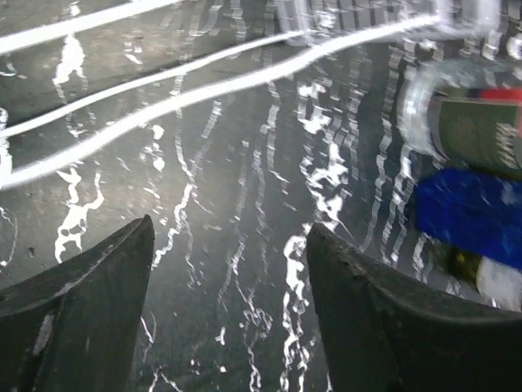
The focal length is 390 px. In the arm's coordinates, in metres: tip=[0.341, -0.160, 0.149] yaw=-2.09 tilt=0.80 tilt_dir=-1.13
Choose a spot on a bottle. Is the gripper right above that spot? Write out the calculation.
Bottle: at (520, 118)
Going straight down, the gripper lands at: (129, 164)
Offset right in the image ≈ 0.251 m
Offset up in the image ≈ 0.028 m
Image right, in the arm's axes = (cos(yaw), sin(yaw)) = (cos(-2.09), sin(-2.09)) = (-0.496, -0.868)
Image up, in the arm's axes = (-sin(yaw), cos(yaw)) = (0.868, -0.496)
Move = offset right × image right + offset up × image up = 0.251 × (-0.496, -0.868) + 0.028 × (0.868, -0.496) = (-0.100, -0.232) m
Target = tip + move = (0.341, -0.160) + (-0.100, -0.232) = (0.241, -0.392) m
Distance to move = √((-0.100)² + (-0.232)²) = 0.253 m
Lined up (within 0.02 m)? 0.253 ≥ 0.02, so no
